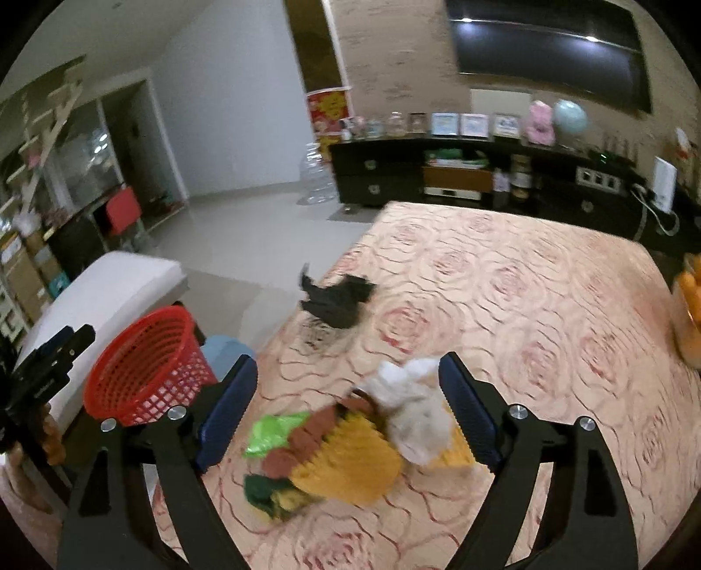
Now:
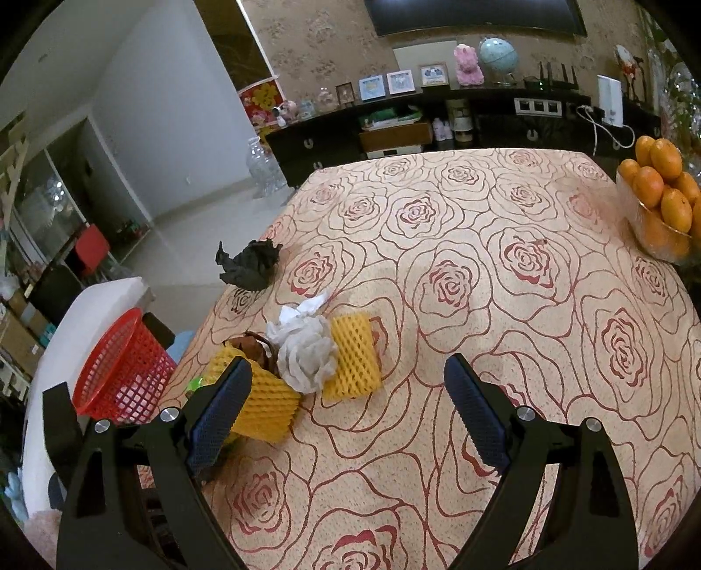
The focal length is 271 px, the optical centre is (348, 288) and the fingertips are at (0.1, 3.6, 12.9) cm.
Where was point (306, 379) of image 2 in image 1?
[427, 453]
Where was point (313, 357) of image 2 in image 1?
[439, 433]
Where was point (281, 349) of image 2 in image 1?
[400, 416]
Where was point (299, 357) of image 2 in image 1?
[424, 430]
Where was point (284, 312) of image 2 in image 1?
[387, 368]
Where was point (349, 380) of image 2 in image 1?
[459, 453]
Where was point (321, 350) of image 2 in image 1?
[446, 427]
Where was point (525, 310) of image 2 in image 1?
[593, 400]
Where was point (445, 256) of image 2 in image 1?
[535, 337]
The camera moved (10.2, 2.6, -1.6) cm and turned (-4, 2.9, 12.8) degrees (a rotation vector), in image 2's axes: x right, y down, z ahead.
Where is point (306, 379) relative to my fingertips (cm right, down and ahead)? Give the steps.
Same point in image 1: (427, 453)
Lens distortion: too large to triangulate
Depth by eye: about 19.1 cm
Right of the camera: about -3.1 cm
Down from the camera: about 6.7 cm
Offset = (right, down, depth) - fingertips = (-3.1, 6.7, 19.1) - (0.1, 3.6, 12.9) = (-3.2, 3.1, 6.2) cm
Between the fingers? no
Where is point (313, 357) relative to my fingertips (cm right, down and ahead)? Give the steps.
Same point in image 1: (439, 433)
Lens distortion: too large to triangulate
Depth by eye: about 19.5 cm
Right of the camera: about -2.6 cm
Down from the camera: about 5.1 cm
Offset = (right, down, depth) - fingertips = (-2.6, 5.1, 19.5) - (0.1, 3.6, 12.9) = (-2.7, 1.5, 6.6) cm
Between the fingers? no
